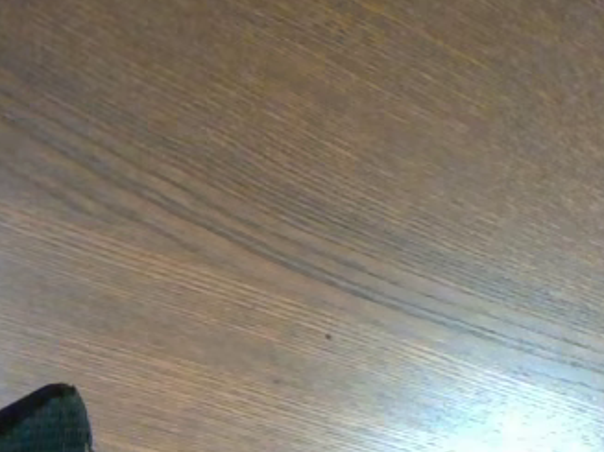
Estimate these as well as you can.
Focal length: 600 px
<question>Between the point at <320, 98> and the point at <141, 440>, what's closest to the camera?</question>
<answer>The point at <320, 98></answer>
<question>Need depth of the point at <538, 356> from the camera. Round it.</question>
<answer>30 centimetres</answer>
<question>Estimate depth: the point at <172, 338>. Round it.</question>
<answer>28 centimetres</answer>
